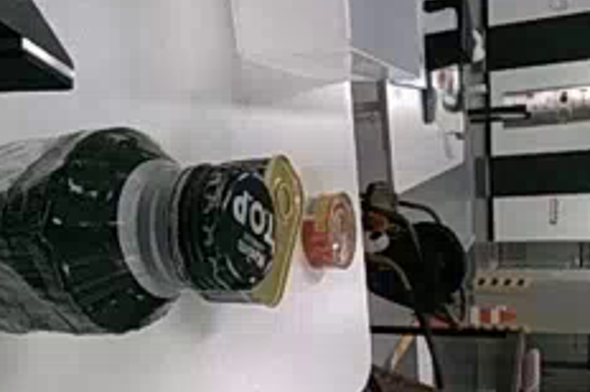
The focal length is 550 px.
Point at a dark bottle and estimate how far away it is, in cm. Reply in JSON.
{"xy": [54, 235], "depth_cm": 14.4}
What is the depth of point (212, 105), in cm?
37.6
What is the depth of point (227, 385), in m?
0.39
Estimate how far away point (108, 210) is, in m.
0.15
